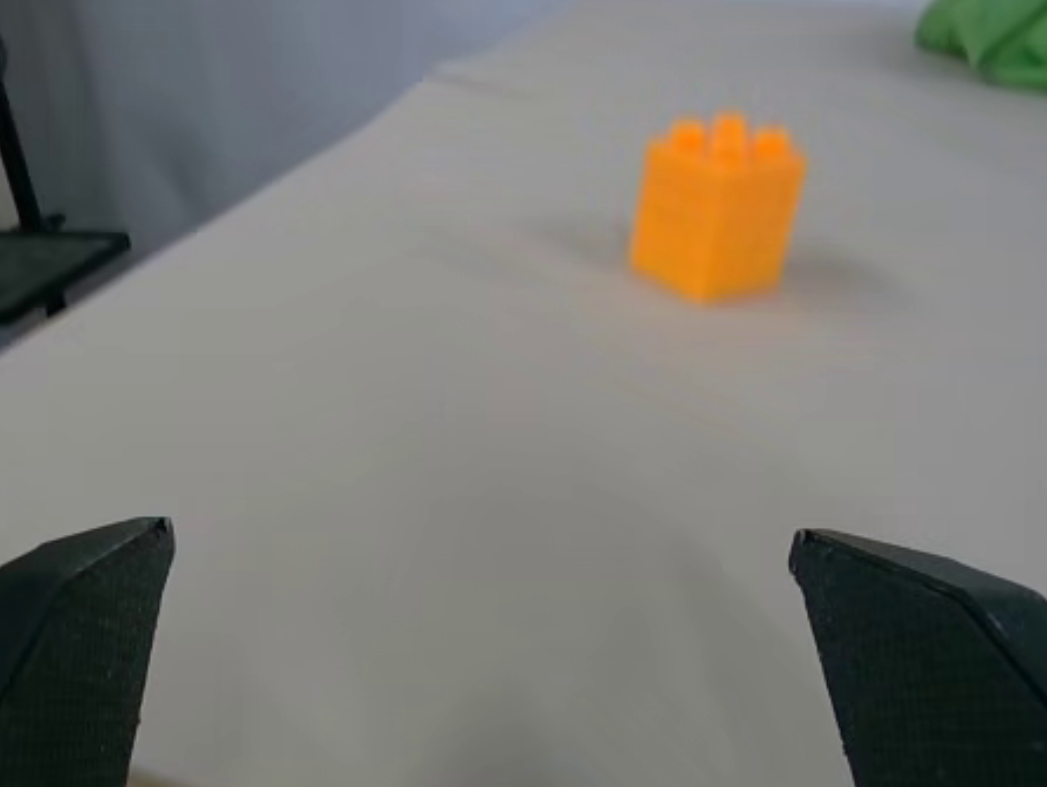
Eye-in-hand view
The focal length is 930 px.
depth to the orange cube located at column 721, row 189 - 0.249 metres
